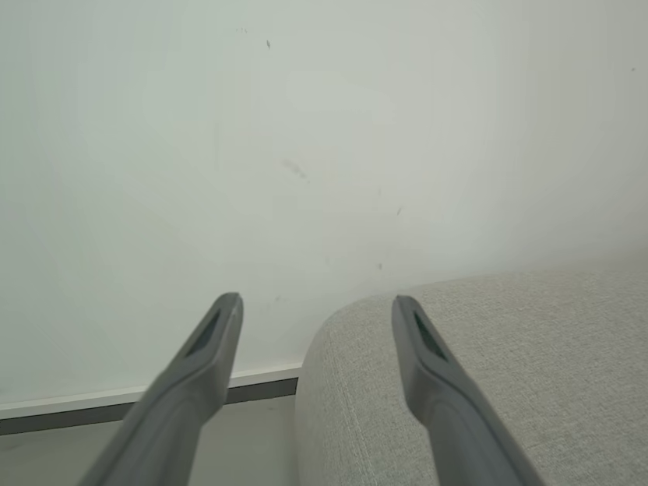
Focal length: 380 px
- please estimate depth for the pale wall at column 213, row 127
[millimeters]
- 530 millimetres
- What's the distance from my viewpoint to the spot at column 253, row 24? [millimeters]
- 495 millimetres
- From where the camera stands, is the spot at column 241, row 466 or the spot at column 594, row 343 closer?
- The spot at column 594, row 343
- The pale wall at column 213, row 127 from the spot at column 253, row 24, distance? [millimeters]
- 135 millimetres
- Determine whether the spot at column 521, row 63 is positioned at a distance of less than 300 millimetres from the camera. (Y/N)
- N
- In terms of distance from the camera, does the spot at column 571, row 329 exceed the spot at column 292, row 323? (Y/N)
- N
